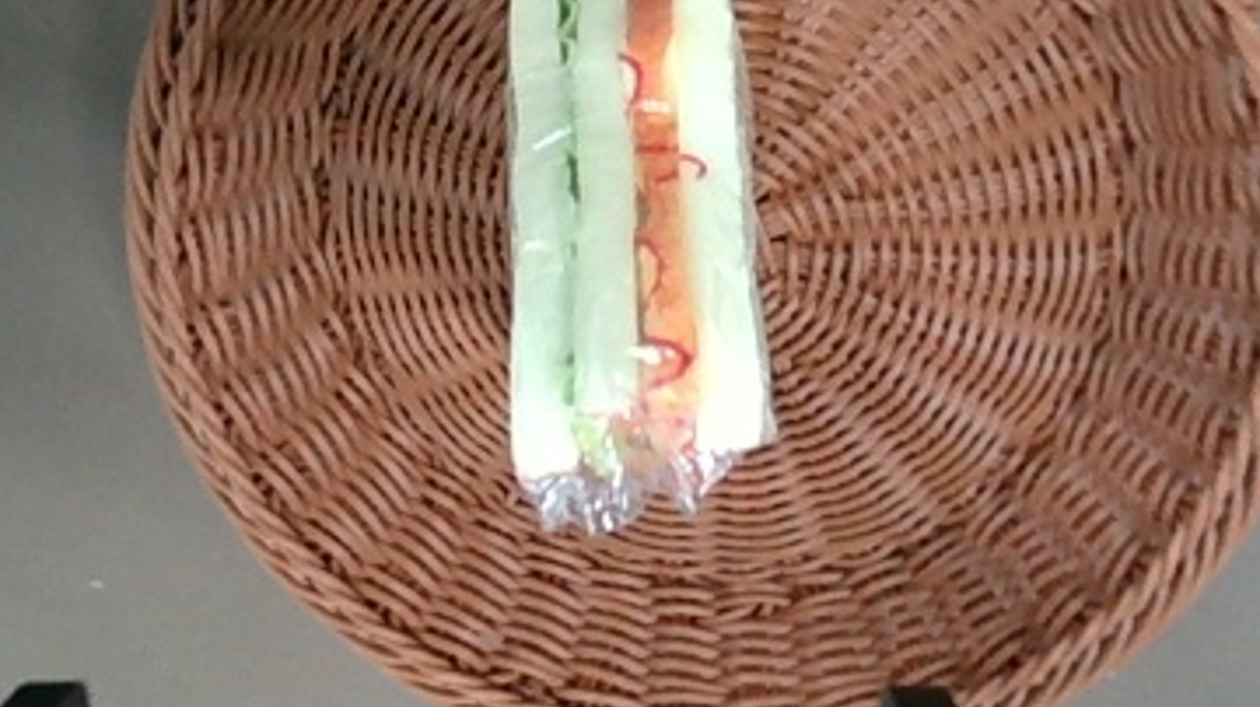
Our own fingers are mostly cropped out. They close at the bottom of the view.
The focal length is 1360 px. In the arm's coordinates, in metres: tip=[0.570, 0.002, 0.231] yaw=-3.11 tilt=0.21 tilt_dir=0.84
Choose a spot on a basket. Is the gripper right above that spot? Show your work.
Basket: at (1079, 113)
Going straight down, the gripper lands at: (615, 359)
Offset right in the image ≈ 0.105 m
Offset up in the image ≈ 0.030 m
Image right, in the arm's axes = (cos(yaw), sin(yaw)) = (cos(-3.11), sin(-3.11)) = (-1.000, -0.032)
Image up, in the arm's axes = (-sin(yaw), cos(yaw)) = (0.032, -1.000)
Move = offset right × image right + offset up × image up = 0.105 × (-1.000, -0.032) + 0.030 × (0.032, -1.000) = (-0.104, -0.033) m
Target = tip + move = (0.570, 0.002) + (-0.104, -0.033) = (0.466, -0.031) m
Length of the move = √((-0.104)² + (-0.033)²) = 0.109 m
Lined up (within 0.02 m)? 0.109 ≥ 0.02, so no
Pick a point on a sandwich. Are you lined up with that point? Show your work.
Sandwich: at (631, 201)
Going straight down, the gripper lands at: (615, 359)
Offset right in the image ≈ 0.001 m
Offset up in the image ≈ 0.025 m
Image right, in the arm's axes = (cos(yaw), sin(yaw)) = (cos(-3.11), sin(-3.11)) = (-1.000, -0.032)
Image up, in the arm's axes = (-sin(yaw), cos(yaw)) = (0.032, -1.000)
Move = offset right × image right + offset up × image up = 0.001 × (-1.000, -0.032) + 0.025 × (0.032, -1.000) = (0.000, -0.025) m
Target = tip + move = (0.570, 0.002) + (0.000, -0.025) = (0.570, -0.023) m
Length of the move = √(0.000² + (-0.025)²) = 0.025 m
Lined up (within 0.02 m)? 0.025 ≥ 0.02, so no
